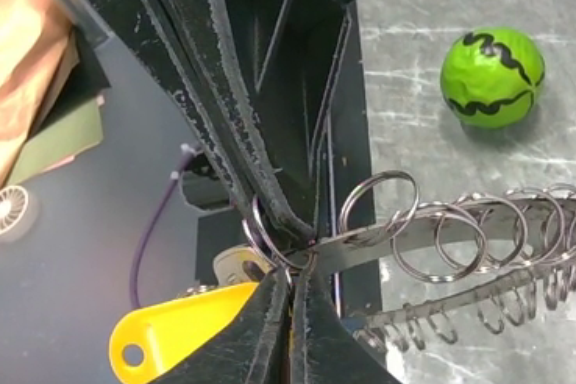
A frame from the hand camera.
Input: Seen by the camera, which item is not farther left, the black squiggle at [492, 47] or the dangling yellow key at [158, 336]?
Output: The black squiggle.
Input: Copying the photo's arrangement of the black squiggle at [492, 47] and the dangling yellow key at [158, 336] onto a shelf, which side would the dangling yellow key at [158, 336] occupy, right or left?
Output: Left.
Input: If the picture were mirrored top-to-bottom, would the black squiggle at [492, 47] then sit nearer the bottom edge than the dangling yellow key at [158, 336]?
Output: Yes.
